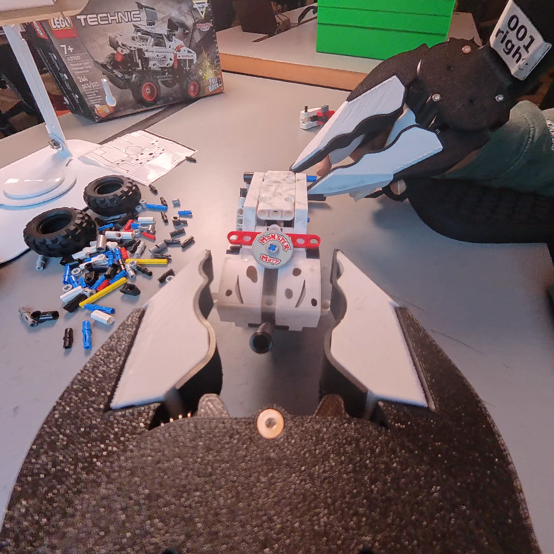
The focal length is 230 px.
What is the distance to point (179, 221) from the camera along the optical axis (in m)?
0.258

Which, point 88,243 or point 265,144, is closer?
point 88,243

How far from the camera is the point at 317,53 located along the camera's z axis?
1.921 ft

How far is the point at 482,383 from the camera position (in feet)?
0.546

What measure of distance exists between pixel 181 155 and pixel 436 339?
1.279 feet

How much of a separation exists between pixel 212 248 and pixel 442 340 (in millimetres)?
221

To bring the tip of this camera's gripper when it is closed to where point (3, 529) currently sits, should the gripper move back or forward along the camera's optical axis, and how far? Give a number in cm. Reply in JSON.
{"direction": "back", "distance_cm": 5.0}

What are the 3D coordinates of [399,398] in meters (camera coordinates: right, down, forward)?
(0.032, 0.032, 0.061)

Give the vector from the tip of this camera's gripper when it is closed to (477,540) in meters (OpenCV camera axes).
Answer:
(0.033, 0.057, -0.115)

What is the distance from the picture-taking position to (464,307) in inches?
7.97

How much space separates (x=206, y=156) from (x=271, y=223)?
0.272 metres

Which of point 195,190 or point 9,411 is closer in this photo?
point 9,411

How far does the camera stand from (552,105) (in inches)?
28.18

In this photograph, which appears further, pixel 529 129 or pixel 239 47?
pixel 239 47

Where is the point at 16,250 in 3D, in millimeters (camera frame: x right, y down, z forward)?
(-260, -27, 231)

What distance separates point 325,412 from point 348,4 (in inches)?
30.78

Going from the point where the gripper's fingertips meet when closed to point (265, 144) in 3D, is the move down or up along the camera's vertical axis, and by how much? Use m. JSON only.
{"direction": "up", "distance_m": 0.199}

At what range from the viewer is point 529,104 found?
0.229 meters

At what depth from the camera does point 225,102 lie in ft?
1.562

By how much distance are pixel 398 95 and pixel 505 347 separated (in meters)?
0.210

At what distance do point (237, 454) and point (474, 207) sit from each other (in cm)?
32.2

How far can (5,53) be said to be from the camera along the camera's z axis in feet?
3.656

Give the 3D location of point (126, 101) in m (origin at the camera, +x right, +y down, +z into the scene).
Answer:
(-0.269, -0.313, 0.415)

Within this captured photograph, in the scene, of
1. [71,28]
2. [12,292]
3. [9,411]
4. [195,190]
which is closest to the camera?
[9,411]

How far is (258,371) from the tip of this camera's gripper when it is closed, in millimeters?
86

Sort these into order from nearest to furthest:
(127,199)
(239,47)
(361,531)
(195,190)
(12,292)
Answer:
(361,531) < (12,292) < (127,199) < (195,190) < (239,47)

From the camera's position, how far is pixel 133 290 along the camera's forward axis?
201 millimetres
